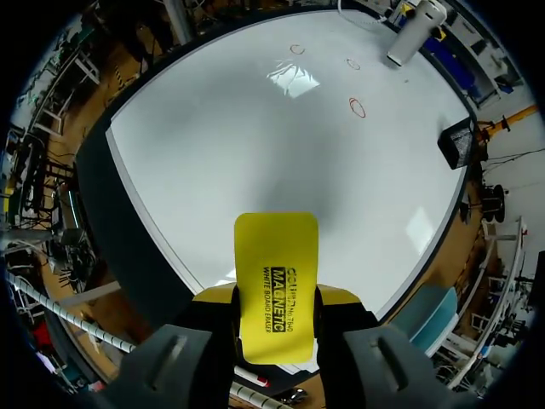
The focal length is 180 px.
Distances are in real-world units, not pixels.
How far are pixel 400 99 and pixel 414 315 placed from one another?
41.8 centimetres

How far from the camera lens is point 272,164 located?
21.5cm

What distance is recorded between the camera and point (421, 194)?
0.23m

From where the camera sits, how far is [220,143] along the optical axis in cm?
21.4

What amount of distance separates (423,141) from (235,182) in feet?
1.12

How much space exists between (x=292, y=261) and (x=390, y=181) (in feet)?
0.70

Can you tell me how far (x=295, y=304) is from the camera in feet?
0.30

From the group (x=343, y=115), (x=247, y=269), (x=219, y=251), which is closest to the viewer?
(x=247, y=269)

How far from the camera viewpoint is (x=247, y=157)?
214mm

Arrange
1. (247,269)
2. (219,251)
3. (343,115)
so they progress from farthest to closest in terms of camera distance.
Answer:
(343,115) → (219,251) → (247,269)

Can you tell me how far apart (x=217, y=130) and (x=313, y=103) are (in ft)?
0.47

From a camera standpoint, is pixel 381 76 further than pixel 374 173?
Yes

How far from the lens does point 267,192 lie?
21.1 cm

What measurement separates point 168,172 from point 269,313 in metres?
0.21

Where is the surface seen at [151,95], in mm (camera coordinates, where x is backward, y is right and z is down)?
(-217, -229, -207)

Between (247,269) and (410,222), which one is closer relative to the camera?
(247,269)

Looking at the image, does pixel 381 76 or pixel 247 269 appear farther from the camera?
pixel 381 76

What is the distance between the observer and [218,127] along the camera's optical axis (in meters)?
0.22

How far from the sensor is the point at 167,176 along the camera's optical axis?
20.7 centimetres

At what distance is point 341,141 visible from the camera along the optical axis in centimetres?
22.3

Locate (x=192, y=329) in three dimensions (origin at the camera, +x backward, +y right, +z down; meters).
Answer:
(-0.054, -0.034, 0.048)

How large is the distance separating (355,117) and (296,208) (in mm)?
169

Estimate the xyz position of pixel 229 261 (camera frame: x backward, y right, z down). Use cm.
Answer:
(-20.2, -5.6, 6.2)
